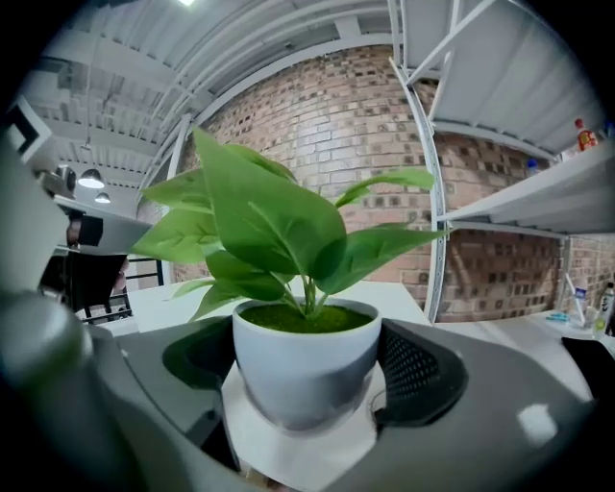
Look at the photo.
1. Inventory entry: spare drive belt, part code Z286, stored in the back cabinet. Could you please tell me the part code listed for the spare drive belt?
Z286
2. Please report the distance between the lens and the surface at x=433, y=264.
422 millimetres
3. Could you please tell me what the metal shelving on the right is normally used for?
Storing things
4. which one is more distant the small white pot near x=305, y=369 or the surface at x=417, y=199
the surface at x=417, y=199
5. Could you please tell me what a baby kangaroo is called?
A joey
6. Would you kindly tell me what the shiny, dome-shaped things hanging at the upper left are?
Hanging lamps
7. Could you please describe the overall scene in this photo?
A gripper is holding a potted plant with broad green leaves above a white surface. Behind it is a brick wall, with metal shelving on the right holding a few items. The ceiling is pale with exposed beams, and some hanging lamps are visible on the left.
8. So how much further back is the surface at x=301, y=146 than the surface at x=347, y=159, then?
90 millimetres
